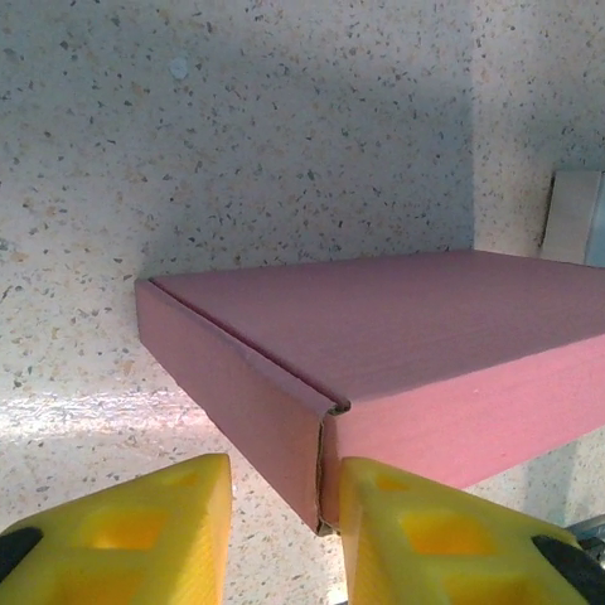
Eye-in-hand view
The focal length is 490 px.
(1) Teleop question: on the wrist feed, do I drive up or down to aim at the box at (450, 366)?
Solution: up
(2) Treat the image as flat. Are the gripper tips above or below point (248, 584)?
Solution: above
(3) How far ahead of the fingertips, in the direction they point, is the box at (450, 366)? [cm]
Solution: 2.1cm
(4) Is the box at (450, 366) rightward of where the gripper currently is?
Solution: yes
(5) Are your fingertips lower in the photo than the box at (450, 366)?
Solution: yes
